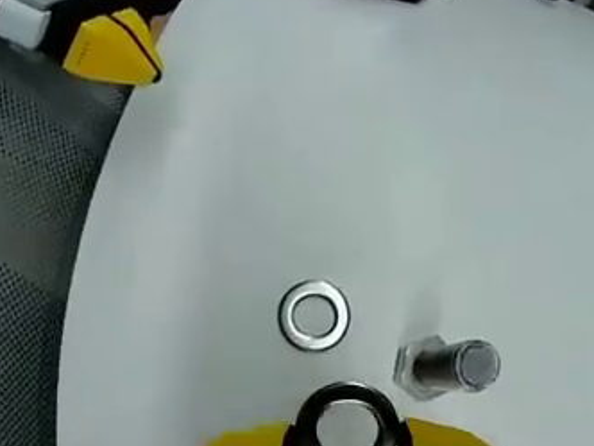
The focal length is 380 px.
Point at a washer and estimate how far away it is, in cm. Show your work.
Position in the image: (312, 287)
Opposite edges: (278, 315), (349, 315)
Size in pixels = 349 - 278 = 71 px
Physical size ≈ 3.6 cm
Distance = focal length * physical size / size in pixels = 380 * 3.6 / 71 = 19.3 cm
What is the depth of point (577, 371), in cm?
18.4
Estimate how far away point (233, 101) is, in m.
0.226
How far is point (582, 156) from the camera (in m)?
0.231
